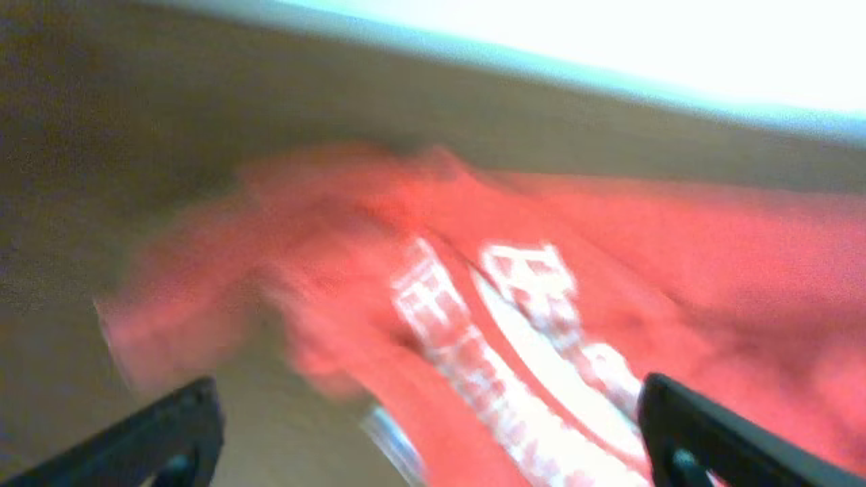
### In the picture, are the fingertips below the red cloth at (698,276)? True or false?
True.

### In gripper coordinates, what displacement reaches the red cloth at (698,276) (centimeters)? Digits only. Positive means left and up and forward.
(-19.1, -8.8, 20.3)

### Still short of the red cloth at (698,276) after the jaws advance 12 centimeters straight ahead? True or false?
True.

